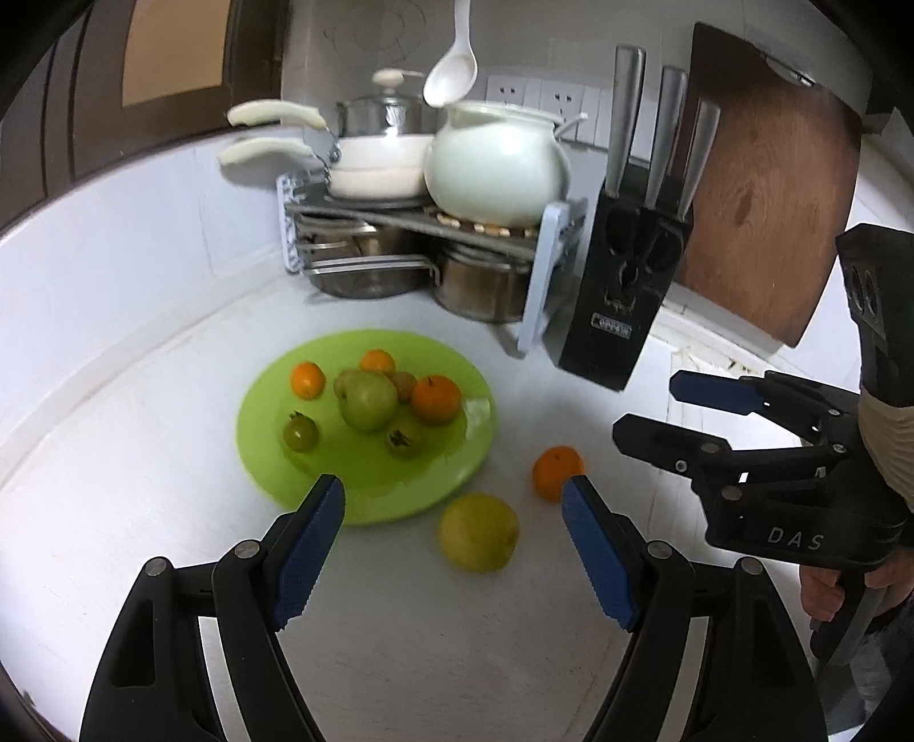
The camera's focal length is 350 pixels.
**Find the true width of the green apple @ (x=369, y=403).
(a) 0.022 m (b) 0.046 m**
b

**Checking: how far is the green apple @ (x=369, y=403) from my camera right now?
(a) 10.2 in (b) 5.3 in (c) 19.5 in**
a

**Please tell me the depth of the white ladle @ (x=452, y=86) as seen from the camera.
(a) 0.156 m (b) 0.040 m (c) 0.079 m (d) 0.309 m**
d

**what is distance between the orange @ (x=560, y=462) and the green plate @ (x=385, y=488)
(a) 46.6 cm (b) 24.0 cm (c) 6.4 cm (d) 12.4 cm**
d

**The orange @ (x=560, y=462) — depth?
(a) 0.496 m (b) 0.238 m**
b

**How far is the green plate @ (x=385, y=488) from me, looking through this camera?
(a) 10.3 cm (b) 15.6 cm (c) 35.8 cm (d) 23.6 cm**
d

